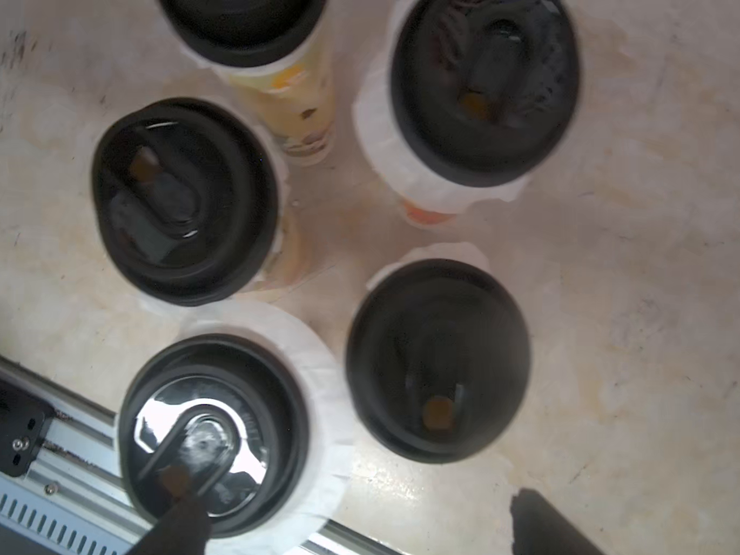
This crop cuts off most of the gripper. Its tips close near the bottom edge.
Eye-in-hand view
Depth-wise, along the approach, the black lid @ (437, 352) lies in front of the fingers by 8 cm.
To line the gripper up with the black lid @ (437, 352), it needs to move 4 cm to the right.
